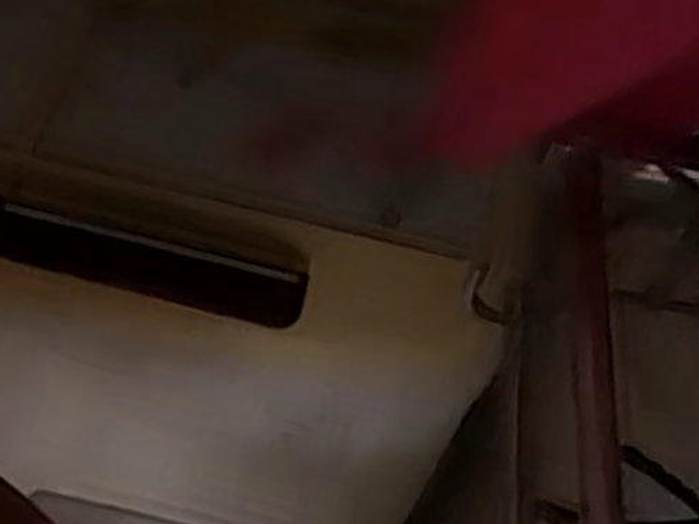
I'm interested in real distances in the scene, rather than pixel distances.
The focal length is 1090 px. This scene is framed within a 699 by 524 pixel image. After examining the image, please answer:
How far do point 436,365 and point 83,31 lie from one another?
385mm

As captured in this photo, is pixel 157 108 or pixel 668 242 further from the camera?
pixel 157 108

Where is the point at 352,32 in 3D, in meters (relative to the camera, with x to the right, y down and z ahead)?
(0.002, -0.185, 0.891)

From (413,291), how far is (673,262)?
33.1cm

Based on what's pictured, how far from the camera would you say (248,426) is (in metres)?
0.805

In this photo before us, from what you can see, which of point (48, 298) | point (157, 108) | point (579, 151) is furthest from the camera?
point (157, 108)

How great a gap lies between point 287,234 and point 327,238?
2.9 cm

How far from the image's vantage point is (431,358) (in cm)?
77.5

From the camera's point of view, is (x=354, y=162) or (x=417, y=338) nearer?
(x=417, y=338)

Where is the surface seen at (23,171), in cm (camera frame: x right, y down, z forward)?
(-23.6, -6.6, 76.7)

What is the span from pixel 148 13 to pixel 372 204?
0.236 metres

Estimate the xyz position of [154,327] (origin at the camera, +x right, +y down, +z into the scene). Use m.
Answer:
(-0.136, 0.047, 0.758)

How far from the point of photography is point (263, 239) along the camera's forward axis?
775 millimetres

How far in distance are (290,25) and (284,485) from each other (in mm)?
364

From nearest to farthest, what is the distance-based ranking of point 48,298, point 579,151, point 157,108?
1. point 579,151
2. point 48,298
3. point 157,108

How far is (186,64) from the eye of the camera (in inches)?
34.16

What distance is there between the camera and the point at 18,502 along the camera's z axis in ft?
1.269

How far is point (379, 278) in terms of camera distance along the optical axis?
0.781m

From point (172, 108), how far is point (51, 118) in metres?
0.104

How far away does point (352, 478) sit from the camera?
0.826 metres

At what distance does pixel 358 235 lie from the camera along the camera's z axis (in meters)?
0.796

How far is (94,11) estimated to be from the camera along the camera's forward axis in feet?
2.836

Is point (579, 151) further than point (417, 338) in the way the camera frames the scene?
No
